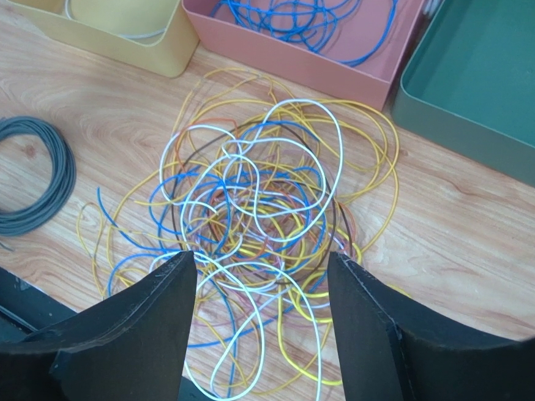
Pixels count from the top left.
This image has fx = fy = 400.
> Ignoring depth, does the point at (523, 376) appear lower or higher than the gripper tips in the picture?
lower
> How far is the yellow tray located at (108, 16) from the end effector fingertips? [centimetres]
39.6 cm
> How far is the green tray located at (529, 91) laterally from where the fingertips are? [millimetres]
233 mm to the right
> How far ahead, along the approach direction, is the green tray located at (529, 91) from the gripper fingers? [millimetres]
219 mm
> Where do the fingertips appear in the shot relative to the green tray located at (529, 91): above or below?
below
